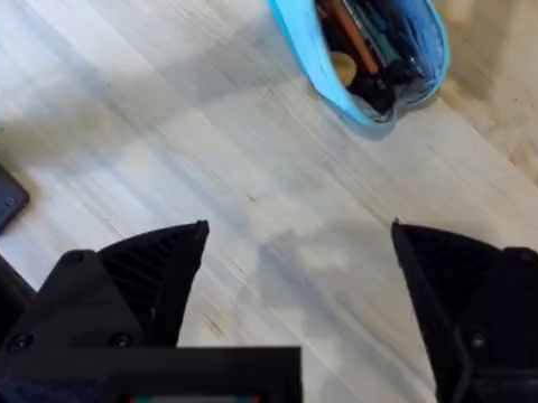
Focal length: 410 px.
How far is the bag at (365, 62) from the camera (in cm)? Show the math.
Real size ≈ 13.2 cm
Edge pixels: (300, 62), (447, 62)
Size in pixels = 447 − 300 = 147 px
Distance = focal length × real size ÷ size in pixels = 410 × 13.2 ÷ 147 = 36.8 cm
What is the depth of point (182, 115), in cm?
44.3
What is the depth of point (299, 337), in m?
0.428
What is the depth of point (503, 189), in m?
0.417
